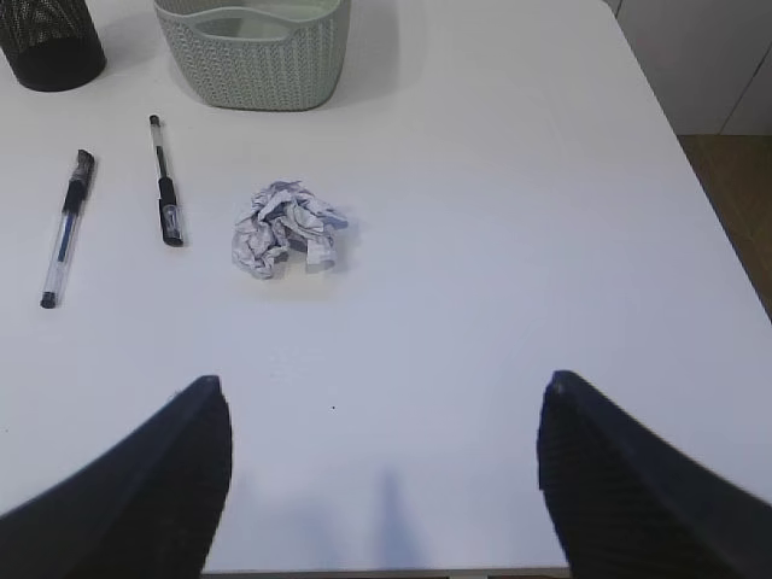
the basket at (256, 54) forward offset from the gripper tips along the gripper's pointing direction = 40 cm
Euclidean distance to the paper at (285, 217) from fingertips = 29 cm
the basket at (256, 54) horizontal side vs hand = left
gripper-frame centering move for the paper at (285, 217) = 6 cm left, 6 cm down
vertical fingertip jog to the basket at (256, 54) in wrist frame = 3 cm up
